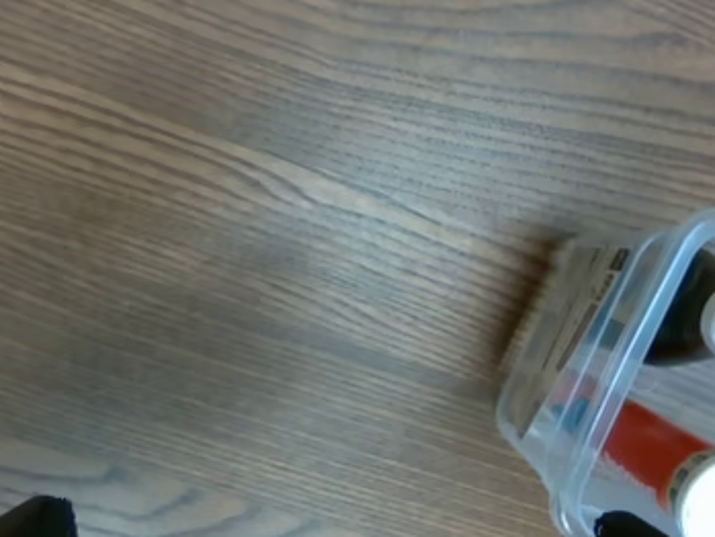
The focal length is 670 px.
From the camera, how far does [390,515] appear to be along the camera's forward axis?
330mm

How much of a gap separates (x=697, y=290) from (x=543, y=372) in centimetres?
8.8

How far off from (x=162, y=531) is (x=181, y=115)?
196 millimetres

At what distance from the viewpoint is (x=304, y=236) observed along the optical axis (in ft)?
1.01

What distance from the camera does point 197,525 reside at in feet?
1.03

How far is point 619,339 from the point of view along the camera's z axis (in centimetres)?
25.4

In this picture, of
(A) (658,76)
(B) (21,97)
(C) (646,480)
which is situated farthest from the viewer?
(A) (658,76)

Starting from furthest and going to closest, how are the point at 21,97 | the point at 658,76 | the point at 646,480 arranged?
the point at 658,76
the point at 21,97
the point at 646,480

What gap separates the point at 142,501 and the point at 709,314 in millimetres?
256

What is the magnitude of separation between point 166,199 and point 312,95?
8.1cm

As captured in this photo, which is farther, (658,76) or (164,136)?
(658,76)

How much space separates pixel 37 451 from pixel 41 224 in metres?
0.10

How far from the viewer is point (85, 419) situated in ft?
0.98

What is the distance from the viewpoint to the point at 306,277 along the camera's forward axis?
0.31 metres

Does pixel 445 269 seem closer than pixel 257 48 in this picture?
No

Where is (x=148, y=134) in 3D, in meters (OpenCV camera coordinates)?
(-0.093, -0.059, 0.293)

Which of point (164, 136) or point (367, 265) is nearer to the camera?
point (164, 136)

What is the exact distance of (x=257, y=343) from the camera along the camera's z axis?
1.018 feet

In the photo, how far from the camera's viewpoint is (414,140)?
313 mm

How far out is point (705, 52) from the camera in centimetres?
33.3

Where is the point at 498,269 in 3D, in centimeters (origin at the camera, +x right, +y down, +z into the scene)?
(6.8, 0.1, 32.6)

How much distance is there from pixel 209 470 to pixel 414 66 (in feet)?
0.70

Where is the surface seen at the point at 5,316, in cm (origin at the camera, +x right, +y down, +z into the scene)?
(-15.8, 2.1, 29.0)
